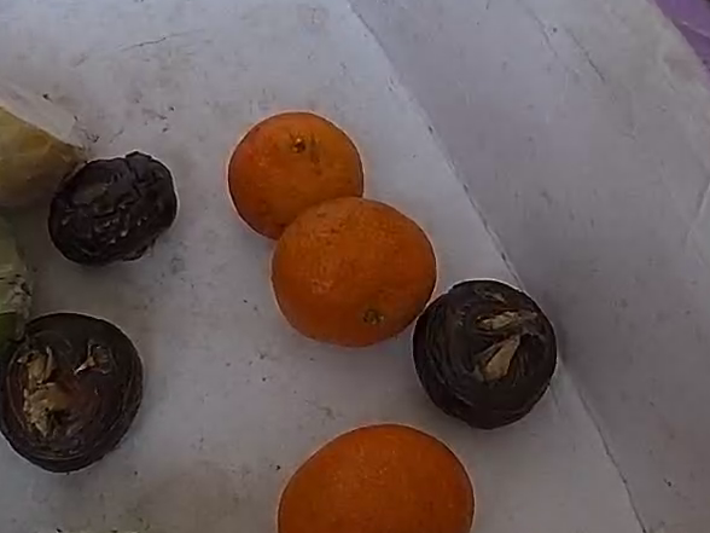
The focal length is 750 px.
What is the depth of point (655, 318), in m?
0.155
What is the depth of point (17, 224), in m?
0.212
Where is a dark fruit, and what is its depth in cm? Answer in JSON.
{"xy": [483, 339], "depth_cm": 18.2}
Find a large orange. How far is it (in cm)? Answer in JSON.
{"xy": [376, 513], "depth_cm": 15.4}
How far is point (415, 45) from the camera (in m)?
0.222
